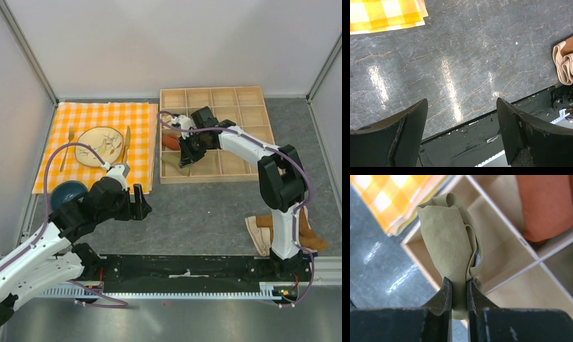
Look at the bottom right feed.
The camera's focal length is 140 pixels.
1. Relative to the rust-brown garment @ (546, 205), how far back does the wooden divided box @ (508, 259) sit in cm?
6 centimeters
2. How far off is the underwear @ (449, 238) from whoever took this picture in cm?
12 centimeters
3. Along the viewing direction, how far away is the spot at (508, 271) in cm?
17 centimeters
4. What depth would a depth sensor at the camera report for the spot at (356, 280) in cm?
32 centimeters
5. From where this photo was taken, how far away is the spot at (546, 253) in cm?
13 centimeters
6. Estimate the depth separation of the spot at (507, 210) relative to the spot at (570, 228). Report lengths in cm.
5 centimeters
